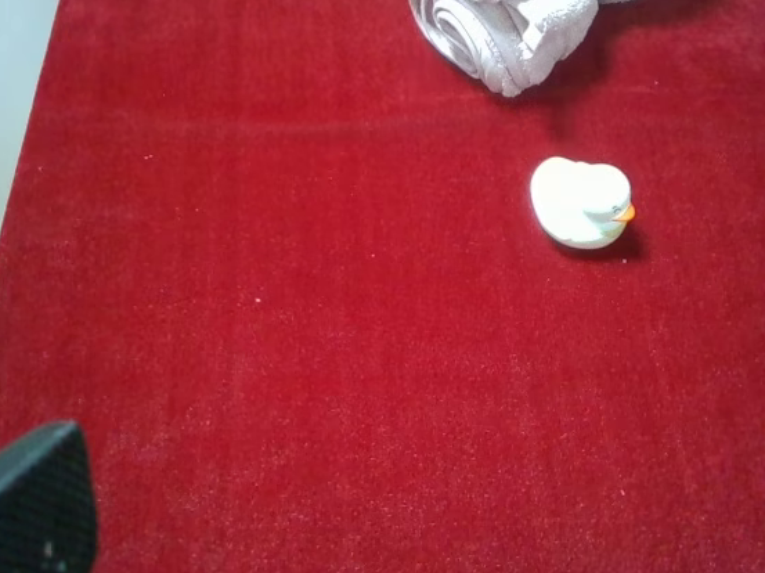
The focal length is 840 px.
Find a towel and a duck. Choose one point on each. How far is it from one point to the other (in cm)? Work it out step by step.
Towel: pixel (505, 0), depth ≈ 41.7 cm
Duck: pixel (581, 201), depth ≈ 39.8 cm
Difference in the image plane ≈ 10.6 cm
Depth difference = 41.7 − 39.8 = 1.9 cm
Total distance = √(difference in the image plane² + depth difference²) = √(10.6² + 1.9²) = 10.8 cm
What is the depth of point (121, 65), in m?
0.49
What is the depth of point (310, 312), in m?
0.40
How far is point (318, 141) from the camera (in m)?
0.46
